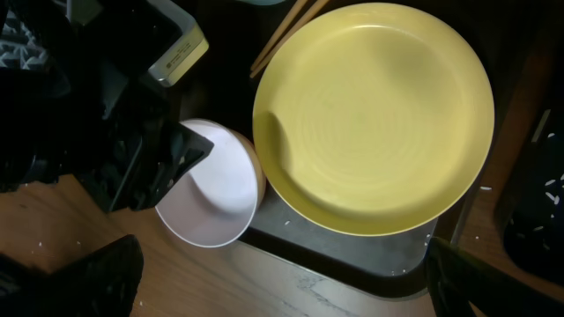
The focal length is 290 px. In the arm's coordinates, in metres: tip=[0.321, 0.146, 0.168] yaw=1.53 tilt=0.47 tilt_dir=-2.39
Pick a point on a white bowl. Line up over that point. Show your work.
White bowl: at (206, 208)
Spot straight below the gripper: (346, 177)
Error right in the picture ≈ -0.146 m
Error up in the picture ≈ -0.042 m
Picture right, in the arm's axes = (cos(yaw), sin(yaw)) = (cos(1.53), sin(1.53)) = (0.041, 0.999)
Picture up, in the arm's axes = (-sin(yaw), cos(yaw)) = (-0.999, 0.041)
Move = error right × picture right + error up × picture up = -0.146 × (0.041, 0.999) + (-0.042) × (-0.999, 0.041) = (0.036, -0.148) m
Goal = tip + move = (0.321, 0.146) + (0.036, -0.148) = (0.357, -0.002) m
Length of the move = √(0.036² + (-0.148)²) = 0.152 m
Lined up before the move (within 0.02 m)? 0.152 ≥ 0.02, so no
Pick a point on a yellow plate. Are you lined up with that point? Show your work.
Yellow plate: at (373, 115)
Spot straight below the gripper: (346, 177)
Error right in the picture ≈ 0.021 m
Error up in the picture ≈ 0.055 m
Picture right, in the arm's axes = (cos(yaw), sin(yaw)) = (cos(1.53), sin(1.53)) = (0.041, 0.999)
Picture up, in the arm's axes = (-sin(yaw), cos(yaw)) = (-0.999, 0.041)
Move = error right × picture right + error up × picture up = 0.021 × (0.041, 0.999) + 0.055 × (-0.999, 0.041) = (-0.054, 0.023) m
Goal = tip + move = (0.321, 0.146) + (-0.054, 0.023) = (0.267, 0.169) m
Length of the move = √((-0.054)² + 0.023²) = 0.059 m
Lined up (within 0.02 m)? 0.059 ≥ 0.02, so no
